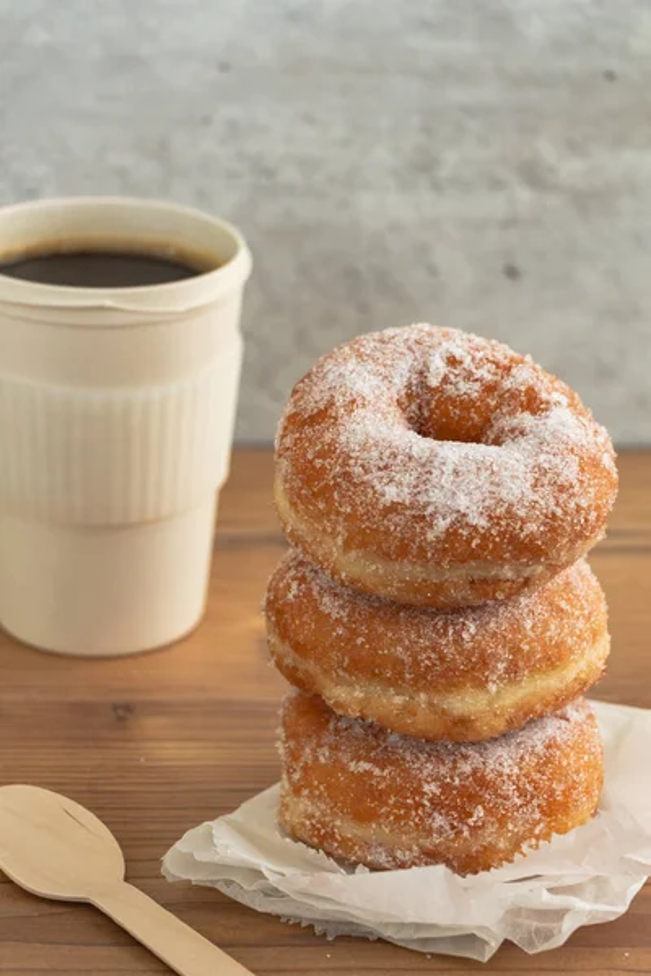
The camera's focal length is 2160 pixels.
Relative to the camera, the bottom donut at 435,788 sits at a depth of 0.543 m.
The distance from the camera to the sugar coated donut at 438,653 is 0.531 m.
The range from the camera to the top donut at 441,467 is 0.519 m.
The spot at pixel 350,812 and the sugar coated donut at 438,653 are 0.050 m apart.
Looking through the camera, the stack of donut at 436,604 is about 0.528 m away.
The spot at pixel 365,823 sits 0.547 m from the camera.
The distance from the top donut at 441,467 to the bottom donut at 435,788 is 0.084 m.
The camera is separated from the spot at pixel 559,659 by 0.540 m.
